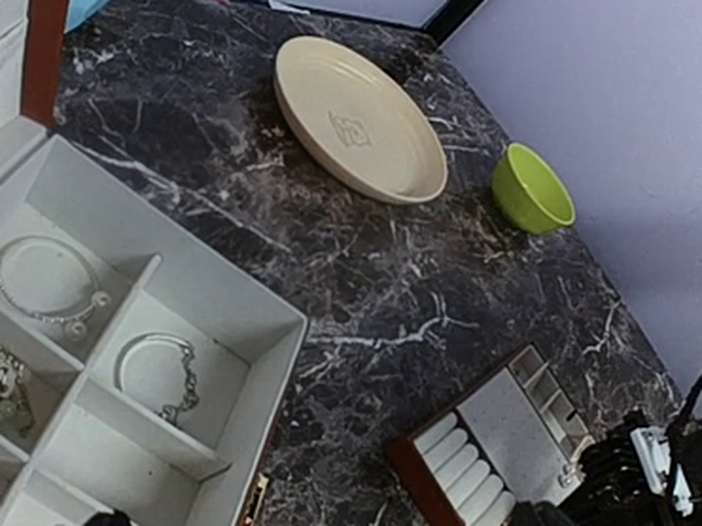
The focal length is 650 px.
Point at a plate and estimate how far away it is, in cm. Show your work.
Location: (356, 122)
Edge pixels: (281, 47), (433, 198)
Span in the image = sqrt((433 - 281)^2 + (198 - 47)^2) = 214 px
Physical span ≈ 19.6 cm
Distance = focal length * physical span / span in the image = 650 * 19.6 / 214 = 59.5 cm
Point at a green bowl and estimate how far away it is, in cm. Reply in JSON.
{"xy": [521, 192], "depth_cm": 66.3}
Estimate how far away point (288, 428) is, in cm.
36.6
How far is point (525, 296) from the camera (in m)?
0.63
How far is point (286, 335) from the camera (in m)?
0.35
